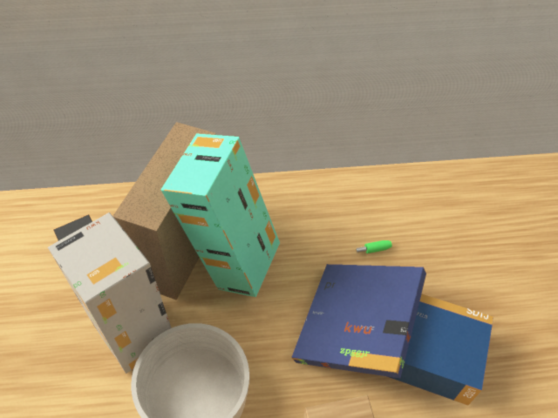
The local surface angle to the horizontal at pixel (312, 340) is 28°.
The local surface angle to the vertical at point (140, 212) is 90°.
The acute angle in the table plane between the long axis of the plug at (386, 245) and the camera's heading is 76°.
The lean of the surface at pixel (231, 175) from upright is 15°.
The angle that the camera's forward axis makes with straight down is 37°.
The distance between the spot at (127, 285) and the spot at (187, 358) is 13 cm.
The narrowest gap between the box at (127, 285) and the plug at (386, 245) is 21 cm.
